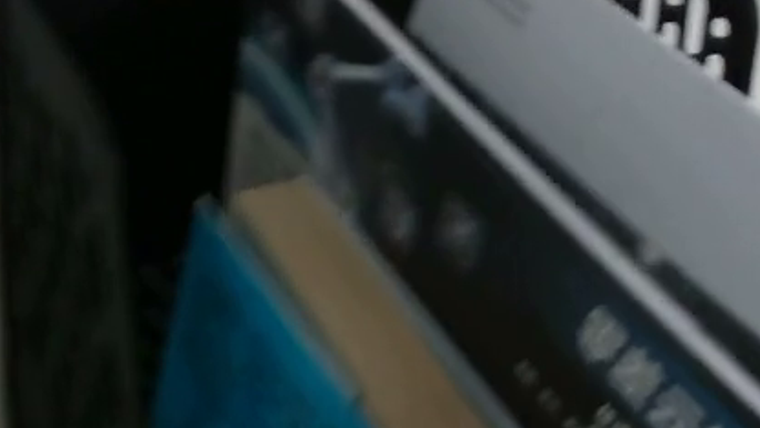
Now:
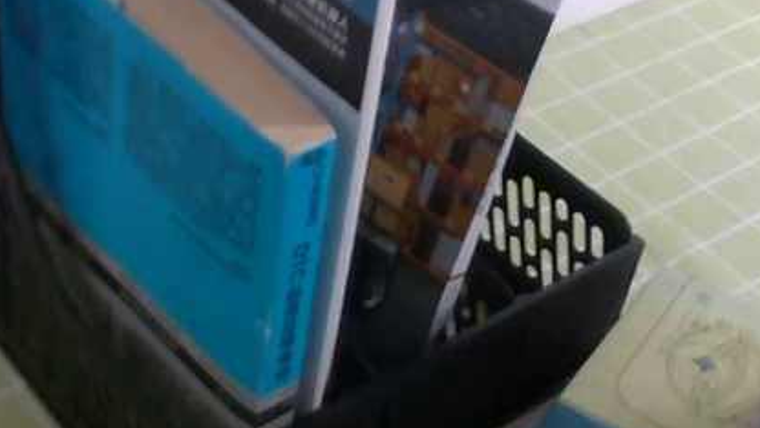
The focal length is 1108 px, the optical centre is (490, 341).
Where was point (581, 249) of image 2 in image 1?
out of view
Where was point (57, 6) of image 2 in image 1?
[260, 365]
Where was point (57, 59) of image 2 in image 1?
[244, 422]
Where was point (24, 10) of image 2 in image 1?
[210, 348]
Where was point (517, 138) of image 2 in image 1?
out of view
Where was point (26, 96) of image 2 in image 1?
out of view
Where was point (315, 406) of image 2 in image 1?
out of view
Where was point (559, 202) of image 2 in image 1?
out of view
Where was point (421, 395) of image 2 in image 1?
out of view
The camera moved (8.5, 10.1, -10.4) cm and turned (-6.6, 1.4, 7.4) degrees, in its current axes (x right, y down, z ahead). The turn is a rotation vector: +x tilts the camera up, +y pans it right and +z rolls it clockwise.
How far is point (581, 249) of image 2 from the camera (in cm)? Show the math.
In image 1: out of view, so can't triangulate
Depth ≈ 59.5 cm
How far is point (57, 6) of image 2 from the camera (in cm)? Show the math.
In image 1: (260, 365)
Lens distortion: small
With the camera's turn undone = (260, 365) rotated by (6.6, -1.4, -7.4) degrees = (228, 269)
Parallax in y = 269 − 6 = 263 px
Pixels from centre = 269 − 341 = -72 px
Depth = (focal length × move down − pixels from centre × move ahead) / parallax = (1108 × 10.1 − (-72) × (-10.4)) / 263 = (11190.8 − 748.8) / 263 = 10442 / 263 = 39.7 cm
